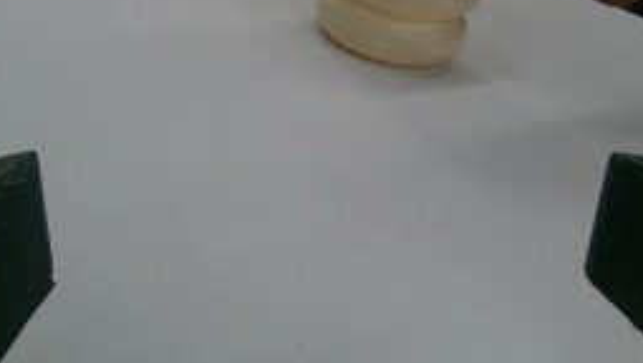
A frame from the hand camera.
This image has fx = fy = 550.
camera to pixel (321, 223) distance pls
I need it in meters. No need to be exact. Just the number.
0.22
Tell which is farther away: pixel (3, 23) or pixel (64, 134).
pixel (3, 23)
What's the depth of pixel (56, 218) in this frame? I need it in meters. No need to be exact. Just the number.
0.18
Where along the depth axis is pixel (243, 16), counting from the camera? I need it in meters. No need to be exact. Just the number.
0.37
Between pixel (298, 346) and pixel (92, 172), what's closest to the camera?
pixel (298, 346)
